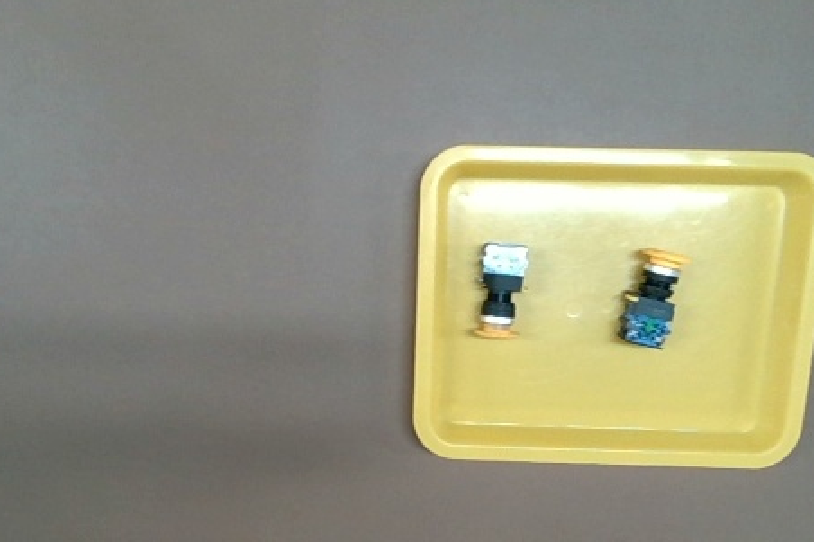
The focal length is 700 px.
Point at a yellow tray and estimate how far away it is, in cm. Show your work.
Position in the image: (562, 391)
Edges: (619, 463), (627, 150)
Apparent span = sqrt((627 - 619)**2 + (463 - 150)**2) = 313 px
Real span ~ 26.3 cm
Depth = focal length * real span / apparent span = 700 * 26.3 / 313 = 58.8 cm
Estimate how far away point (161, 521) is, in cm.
66.6
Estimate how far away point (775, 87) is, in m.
0.565
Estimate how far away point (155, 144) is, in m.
0.598
